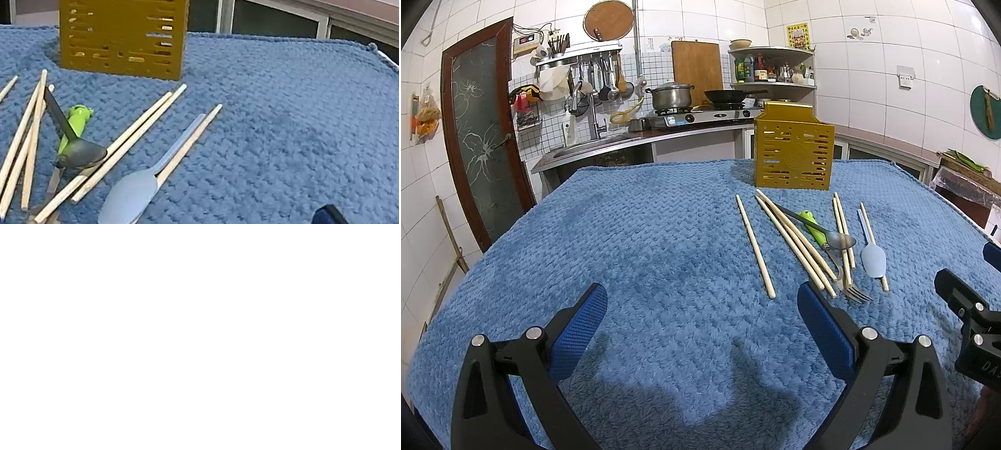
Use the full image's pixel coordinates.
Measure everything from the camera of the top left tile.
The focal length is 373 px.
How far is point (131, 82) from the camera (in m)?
0.428
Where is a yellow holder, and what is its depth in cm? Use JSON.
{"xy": [125, 18], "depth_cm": 42.0}
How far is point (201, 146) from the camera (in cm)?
31.2
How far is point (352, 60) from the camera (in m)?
0.582
